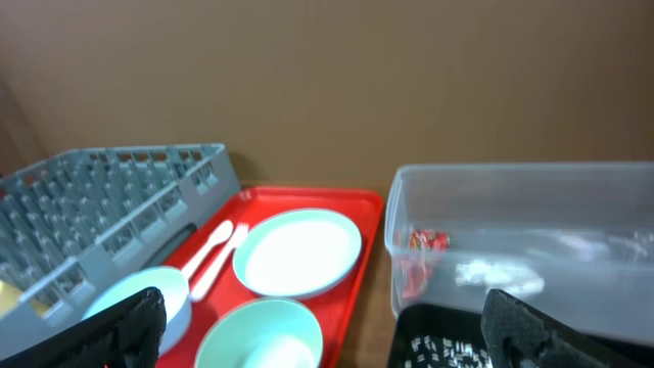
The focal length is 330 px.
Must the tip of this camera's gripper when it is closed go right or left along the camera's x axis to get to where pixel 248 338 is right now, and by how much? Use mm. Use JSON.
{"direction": "left", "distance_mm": 81}

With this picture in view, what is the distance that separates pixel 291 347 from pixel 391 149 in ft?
1.270

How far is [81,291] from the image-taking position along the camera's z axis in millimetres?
394

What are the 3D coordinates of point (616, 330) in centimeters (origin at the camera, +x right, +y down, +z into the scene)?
(26.3, 13.2, 29.6)

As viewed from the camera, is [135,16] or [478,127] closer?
[478,127]

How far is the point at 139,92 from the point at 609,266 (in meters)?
0.816

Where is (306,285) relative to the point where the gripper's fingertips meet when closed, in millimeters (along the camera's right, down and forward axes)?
(-23, 97, 332)

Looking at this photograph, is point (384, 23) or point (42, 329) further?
point (384, 23)

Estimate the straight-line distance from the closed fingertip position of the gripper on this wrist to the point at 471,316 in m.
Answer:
0.277

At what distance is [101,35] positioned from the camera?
0.668 m

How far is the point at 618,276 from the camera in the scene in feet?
0.872

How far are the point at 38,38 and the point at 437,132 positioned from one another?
864 millimetres

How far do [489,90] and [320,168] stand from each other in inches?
13.09

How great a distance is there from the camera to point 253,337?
359mm

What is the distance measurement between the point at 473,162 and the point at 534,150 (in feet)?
0.310

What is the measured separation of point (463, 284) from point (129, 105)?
0.760m

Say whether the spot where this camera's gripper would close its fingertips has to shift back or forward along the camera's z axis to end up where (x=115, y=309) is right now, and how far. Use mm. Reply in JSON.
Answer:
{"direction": "back", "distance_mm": 20}

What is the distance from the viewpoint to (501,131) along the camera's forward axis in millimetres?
542

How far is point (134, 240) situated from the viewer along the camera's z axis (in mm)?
471

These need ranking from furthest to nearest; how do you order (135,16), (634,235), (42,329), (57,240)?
(135,16)
(57,240)
(634,235)
(42,329)

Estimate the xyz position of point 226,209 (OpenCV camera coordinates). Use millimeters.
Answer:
(-183, 48, 622)

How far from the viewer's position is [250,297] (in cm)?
42.8

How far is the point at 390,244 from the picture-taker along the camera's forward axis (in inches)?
13.02

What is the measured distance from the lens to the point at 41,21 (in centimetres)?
69.5

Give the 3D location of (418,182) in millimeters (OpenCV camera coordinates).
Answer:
(132, -1, 463)

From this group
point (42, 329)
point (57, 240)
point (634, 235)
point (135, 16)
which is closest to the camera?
point (42, 329)

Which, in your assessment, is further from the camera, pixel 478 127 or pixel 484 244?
pixel 478 127
